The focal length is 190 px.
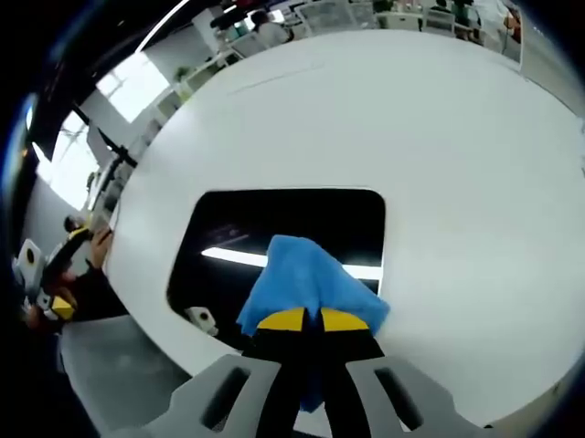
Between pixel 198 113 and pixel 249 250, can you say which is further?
pixel 198 113

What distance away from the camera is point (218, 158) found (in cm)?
27.8

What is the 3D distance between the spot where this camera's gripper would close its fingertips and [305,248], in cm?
3.9

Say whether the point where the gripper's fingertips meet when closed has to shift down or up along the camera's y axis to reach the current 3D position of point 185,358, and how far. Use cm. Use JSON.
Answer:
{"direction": "down", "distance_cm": 9.8}

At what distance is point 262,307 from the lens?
0.121 m

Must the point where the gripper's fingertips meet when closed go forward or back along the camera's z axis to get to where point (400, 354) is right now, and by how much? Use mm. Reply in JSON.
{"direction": "back", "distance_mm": 27}

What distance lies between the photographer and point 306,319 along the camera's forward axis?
99 mm

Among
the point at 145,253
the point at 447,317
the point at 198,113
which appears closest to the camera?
the point at 447,317

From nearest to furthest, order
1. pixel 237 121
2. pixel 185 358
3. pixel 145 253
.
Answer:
pixel 185 358, pixel 145 253, pixel 237 121

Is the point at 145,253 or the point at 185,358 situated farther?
the point at 145,253

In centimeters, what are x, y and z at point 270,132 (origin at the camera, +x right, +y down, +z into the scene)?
(-4.8, -13.3, 25.8)

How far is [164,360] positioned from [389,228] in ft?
0.997

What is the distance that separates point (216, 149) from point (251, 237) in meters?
0.212

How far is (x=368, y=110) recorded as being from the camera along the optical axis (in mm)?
215

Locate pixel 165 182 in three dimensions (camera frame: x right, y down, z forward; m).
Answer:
(-0.288, -0.085, 0.325)

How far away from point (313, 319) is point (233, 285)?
0.092 m

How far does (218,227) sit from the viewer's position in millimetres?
201

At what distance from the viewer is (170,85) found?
288.4 cm

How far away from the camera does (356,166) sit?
181 millimetres

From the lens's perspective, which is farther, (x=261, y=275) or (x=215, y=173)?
(x=215, y=173)

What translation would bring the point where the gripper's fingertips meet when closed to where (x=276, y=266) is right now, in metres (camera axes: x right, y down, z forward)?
(-0.030, -0.025, 0.005)

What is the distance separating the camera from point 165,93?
288.0 cm

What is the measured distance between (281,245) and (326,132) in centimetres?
15.6

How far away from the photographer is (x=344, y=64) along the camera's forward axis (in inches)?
12.51

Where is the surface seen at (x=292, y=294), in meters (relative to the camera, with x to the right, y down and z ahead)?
(-0.006, 0.045, 0.116)

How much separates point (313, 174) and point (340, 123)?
89 mm

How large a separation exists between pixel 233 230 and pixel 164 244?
0.146 metres
